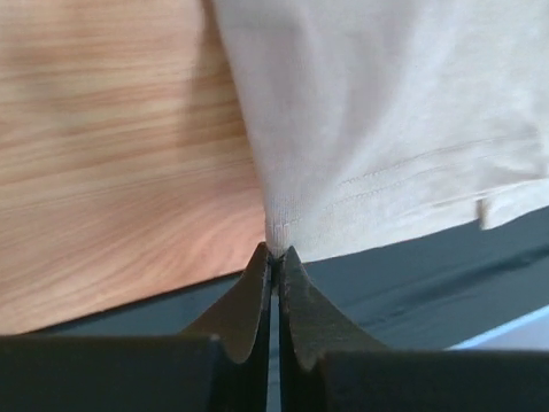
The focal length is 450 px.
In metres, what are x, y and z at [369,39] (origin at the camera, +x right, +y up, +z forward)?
(0.033, 0.058, 0.155)

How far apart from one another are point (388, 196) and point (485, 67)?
6.7 centimetres

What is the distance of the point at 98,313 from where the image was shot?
177 mm

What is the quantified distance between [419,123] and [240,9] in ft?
0.292

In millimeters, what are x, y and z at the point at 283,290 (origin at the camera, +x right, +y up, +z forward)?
(2, -19, 103)

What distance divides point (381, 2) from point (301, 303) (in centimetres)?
11.0

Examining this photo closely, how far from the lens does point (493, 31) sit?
6.91 inches

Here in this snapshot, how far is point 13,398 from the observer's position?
3.1cm

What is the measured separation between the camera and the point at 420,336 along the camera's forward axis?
0.278 metres

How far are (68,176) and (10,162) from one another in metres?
0.017

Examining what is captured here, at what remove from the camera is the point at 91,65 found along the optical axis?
0.422ft

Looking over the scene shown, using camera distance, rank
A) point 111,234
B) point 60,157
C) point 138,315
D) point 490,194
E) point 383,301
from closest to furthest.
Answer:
point 60,157 → point 111,234 → point 138,315 → point 490,194 → point 383,301

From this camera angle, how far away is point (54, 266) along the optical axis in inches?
6.25

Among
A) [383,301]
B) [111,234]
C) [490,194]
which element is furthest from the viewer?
[383,301]

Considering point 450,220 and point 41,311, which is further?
point 450,220

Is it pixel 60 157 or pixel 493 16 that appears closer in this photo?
pixel 60 157

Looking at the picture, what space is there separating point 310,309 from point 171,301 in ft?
0.354

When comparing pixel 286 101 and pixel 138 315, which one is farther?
pixel 138 315

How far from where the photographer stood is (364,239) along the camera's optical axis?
0.666 ft

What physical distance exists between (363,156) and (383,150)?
11mm

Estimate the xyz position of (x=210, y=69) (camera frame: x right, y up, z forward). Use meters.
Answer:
(-0.020, 0.044, 0.143)

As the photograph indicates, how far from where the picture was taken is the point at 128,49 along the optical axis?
130 mm

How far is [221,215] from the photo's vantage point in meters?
0.176
